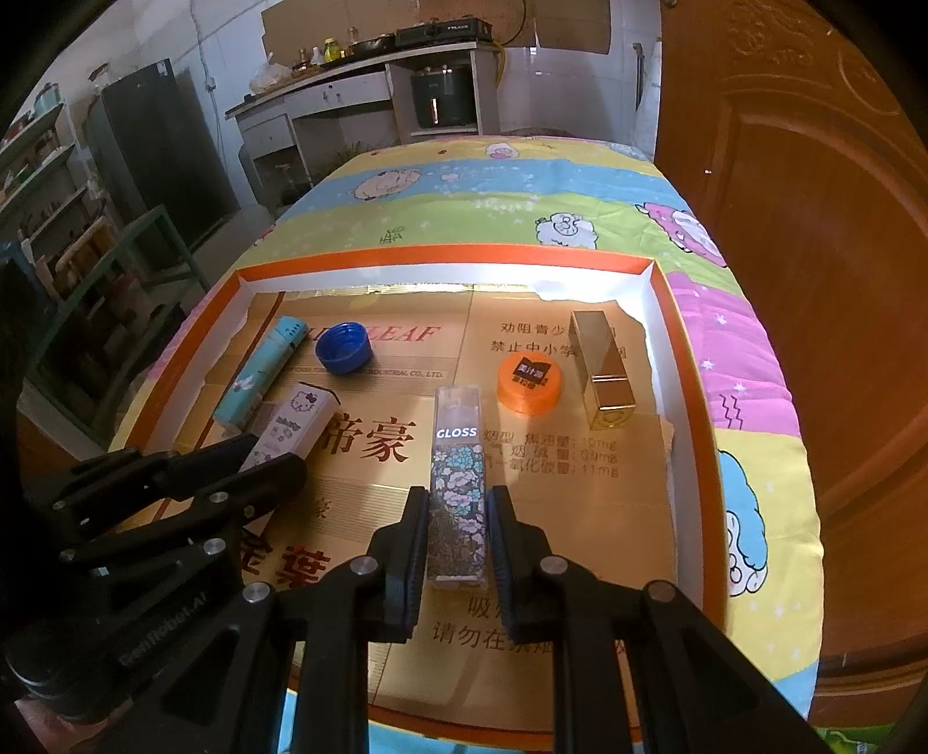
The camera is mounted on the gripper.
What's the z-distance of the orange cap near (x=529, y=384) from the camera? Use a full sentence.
The orange cap near (x=529, y=384) sits 15.5 cm from the camera.
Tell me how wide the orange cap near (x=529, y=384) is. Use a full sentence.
The width of the orange cap near (x=529, y=384) is 2.9 cm.
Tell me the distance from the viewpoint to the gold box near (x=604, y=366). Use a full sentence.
The distance from the camera to the gold box near (x=604, y=366) is 15.1 cm.
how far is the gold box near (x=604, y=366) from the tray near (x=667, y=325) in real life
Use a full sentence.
The actual distance between the tray near (x=667, y=325) and the gold box near (x=604, y=366) is close to 4.8 cm.
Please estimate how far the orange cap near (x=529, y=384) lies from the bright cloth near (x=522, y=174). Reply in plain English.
Straight-line distance, the orange cap near (x=529, y=384) to the bright cloth near (x=522, y=174): 31.1 cm.
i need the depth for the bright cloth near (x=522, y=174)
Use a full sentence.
The camera sees the bright cloth near (x=522, y=174) at a depth of 33.6 cm.
